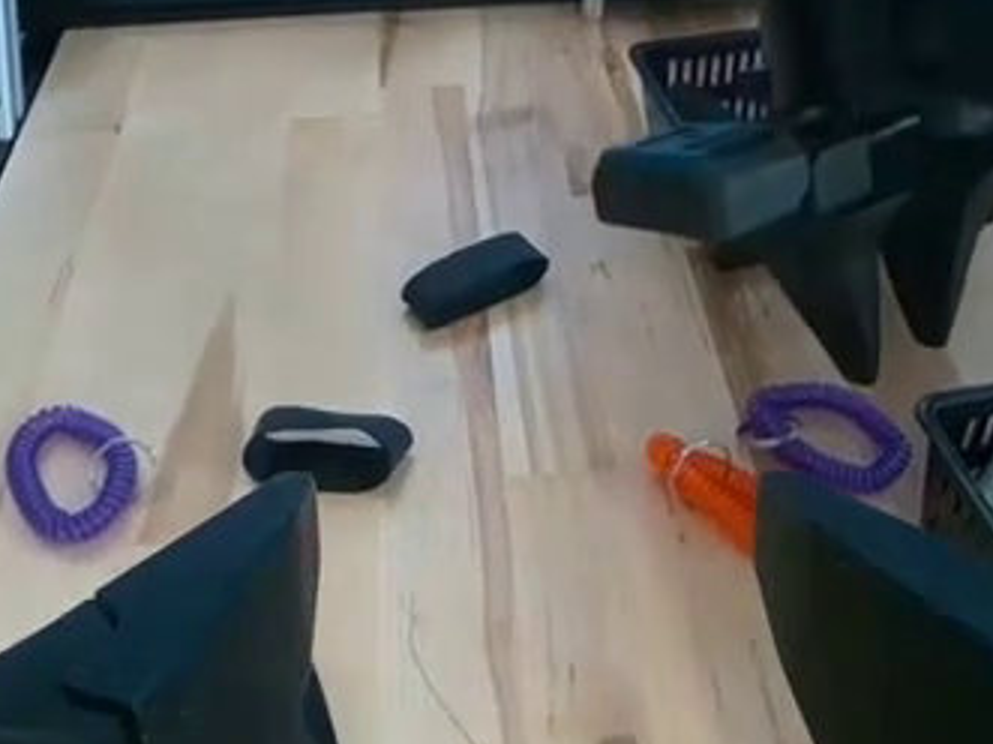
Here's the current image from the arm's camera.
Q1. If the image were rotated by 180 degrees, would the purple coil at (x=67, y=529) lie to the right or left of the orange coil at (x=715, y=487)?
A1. right

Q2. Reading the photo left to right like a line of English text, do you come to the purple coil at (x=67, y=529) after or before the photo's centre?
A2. before

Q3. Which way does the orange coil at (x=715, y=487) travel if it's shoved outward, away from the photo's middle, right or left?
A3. right

